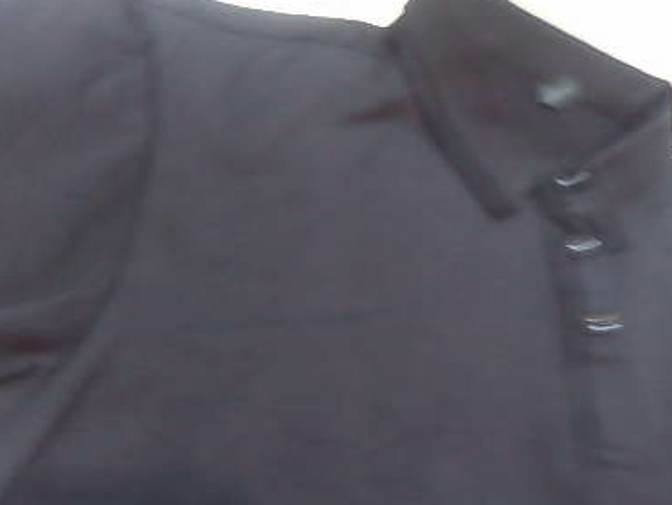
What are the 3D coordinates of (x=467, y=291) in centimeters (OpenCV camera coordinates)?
(5.6, 1.6, 34.6)

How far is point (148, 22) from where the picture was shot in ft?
1.145

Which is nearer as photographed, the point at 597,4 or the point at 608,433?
the point at 608,433

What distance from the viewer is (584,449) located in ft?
1.062

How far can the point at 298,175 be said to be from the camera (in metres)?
0.345

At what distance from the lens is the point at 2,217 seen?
28.7cm

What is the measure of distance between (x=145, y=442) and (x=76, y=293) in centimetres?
5.7

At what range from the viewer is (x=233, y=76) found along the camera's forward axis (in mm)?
355

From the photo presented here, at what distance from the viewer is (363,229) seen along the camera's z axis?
1.124 ft

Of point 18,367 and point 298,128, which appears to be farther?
point 298,128

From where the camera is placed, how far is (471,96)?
0.388 m

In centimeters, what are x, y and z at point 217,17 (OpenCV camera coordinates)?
(-5.0, -10.0, 36.8)

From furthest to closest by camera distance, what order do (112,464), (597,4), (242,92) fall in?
(597,4) > (242,92) > (112,464)

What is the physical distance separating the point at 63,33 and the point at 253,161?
0.082 metres

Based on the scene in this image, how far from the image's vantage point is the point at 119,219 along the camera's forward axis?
0.307 metres

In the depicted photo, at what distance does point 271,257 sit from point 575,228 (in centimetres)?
15.6

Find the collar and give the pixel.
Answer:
[532,109]

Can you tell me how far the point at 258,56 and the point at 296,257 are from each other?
97mm
